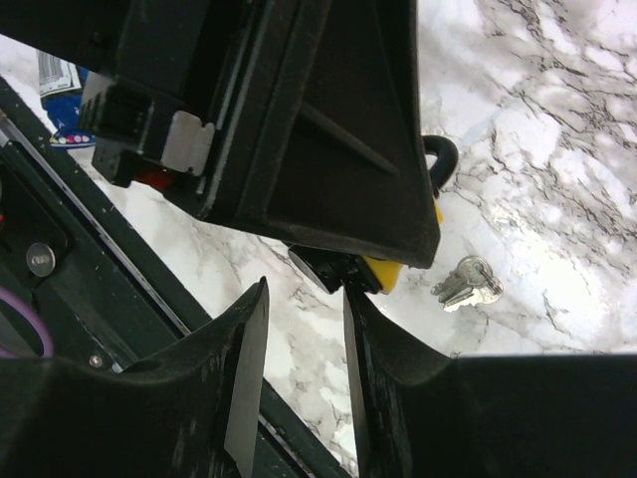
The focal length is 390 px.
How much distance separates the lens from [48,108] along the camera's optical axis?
0.280 metres

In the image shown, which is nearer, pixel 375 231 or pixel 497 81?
pixel 375 231

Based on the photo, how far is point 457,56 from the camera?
25.2 cm

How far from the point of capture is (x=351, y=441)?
298mm

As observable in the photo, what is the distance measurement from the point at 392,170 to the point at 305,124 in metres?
0.035

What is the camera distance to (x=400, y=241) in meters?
0.113

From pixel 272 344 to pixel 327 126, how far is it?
251mm

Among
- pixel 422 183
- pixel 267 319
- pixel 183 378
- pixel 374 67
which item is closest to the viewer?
pixel 183 378

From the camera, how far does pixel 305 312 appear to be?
0.295m

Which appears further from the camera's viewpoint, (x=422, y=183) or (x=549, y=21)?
(x=549, y=21)

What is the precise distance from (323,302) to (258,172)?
233 mm

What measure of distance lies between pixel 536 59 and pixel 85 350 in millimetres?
416

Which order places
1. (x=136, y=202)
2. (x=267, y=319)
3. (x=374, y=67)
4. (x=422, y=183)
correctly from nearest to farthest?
(x=374, y=67), (x=422, y=183), (x=267, y=319), (x=136, y=202)

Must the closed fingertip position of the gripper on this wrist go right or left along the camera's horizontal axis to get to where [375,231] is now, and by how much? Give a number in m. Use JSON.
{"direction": "right", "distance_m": 0.021}

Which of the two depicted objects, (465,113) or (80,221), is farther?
(80,221)

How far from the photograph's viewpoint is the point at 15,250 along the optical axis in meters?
0.346

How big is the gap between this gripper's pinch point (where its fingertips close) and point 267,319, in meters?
0.017

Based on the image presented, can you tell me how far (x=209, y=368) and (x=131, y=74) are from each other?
53mm

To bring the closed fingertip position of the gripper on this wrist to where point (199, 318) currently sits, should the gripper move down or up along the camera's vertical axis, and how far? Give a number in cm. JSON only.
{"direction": "down", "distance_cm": 4.3}

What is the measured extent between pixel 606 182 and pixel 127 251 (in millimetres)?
356

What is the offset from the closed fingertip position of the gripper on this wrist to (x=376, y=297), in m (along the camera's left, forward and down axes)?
(-0.046, 0.132, 0.021)

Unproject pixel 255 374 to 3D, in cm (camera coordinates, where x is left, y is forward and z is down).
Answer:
(2.0, 11.8, 4.1)

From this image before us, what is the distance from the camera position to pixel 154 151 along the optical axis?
60 mm

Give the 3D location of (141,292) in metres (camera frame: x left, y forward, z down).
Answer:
(0.153, 0.331, 0.044)

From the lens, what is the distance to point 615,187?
0.786 ft

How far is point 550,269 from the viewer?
0.253 m

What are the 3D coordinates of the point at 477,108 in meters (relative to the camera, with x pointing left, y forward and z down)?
(-0.102, 0.253, -0.086)
